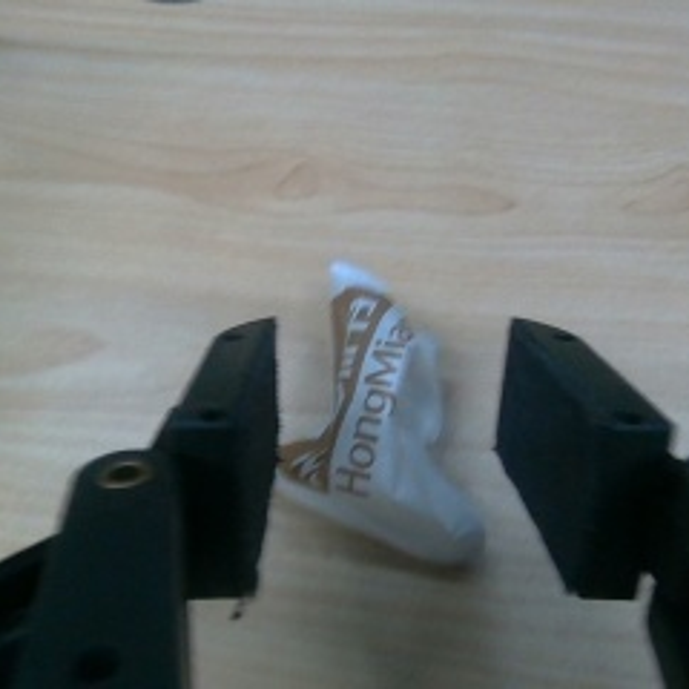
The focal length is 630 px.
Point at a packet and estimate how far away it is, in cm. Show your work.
Location: (363, 475)
Endpoints: (371, 535), (427, 333)
Apparent size = sqrt((427 - 371)^2 + (535 - 333)^2) = 210 px
True size ≈ 4.0 cm
Distance = focal length * true size / apparent size = 630 * 4.0 / 210 = 12.0 cm
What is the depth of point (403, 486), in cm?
11.3
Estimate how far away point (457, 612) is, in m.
0.116
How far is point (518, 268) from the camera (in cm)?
15.6
